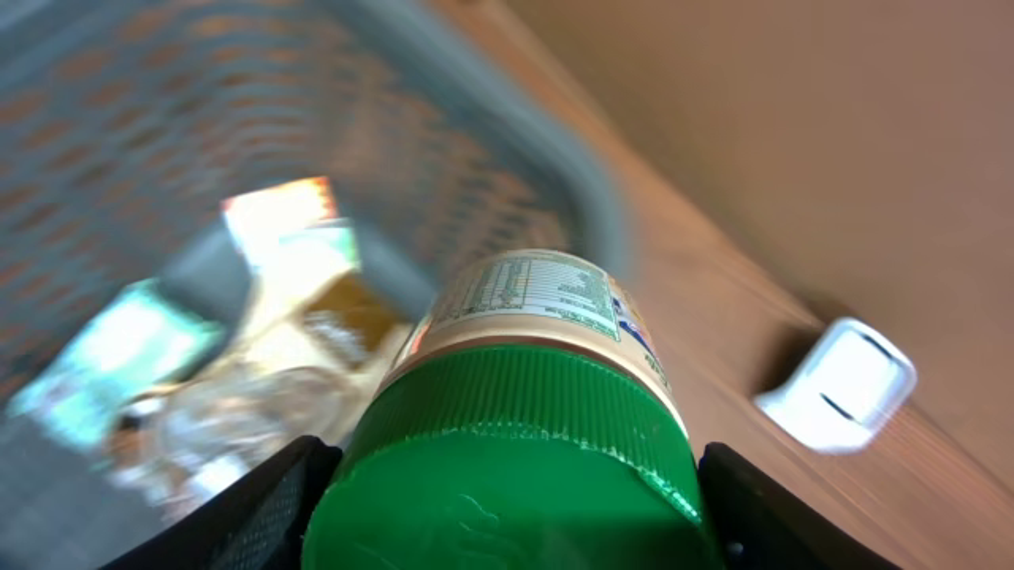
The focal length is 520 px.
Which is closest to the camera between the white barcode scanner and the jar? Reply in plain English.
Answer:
The jar is the nearer one.
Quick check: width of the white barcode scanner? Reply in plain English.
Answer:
Probably around 0.143 m.
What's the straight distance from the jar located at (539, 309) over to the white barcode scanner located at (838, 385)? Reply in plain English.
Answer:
It's about 0.566 m.
